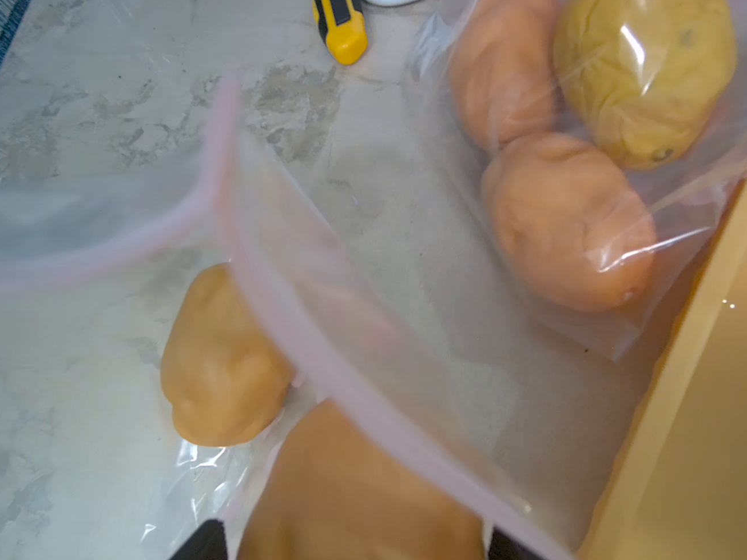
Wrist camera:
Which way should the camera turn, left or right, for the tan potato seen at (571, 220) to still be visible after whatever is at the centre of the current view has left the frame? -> Right.
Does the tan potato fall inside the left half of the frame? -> No.
